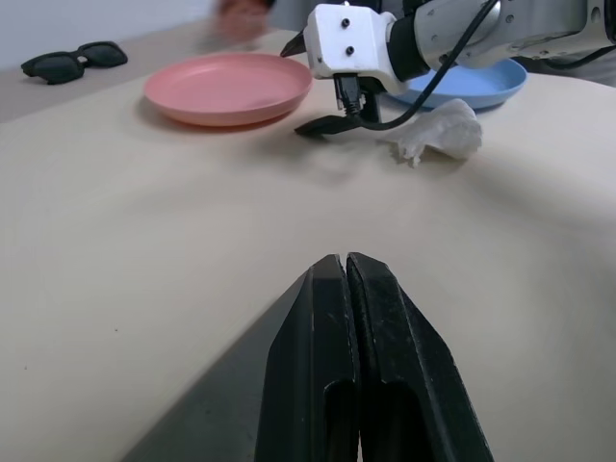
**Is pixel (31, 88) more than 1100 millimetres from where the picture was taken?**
No

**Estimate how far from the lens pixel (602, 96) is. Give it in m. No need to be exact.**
I'd say 0.46 metres.

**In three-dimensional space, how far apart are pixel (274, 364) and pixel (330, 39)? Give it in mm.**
Estimated: 252 millimetres.

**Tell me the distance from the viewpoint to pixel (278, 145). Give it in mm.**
I'd estimate 363 millimetres.

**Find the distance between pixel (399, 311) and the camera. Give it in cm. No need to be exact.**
7 centimetres or so.

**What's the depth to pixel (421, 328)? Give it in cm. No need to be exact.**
Somewhere near 7 centimetres.

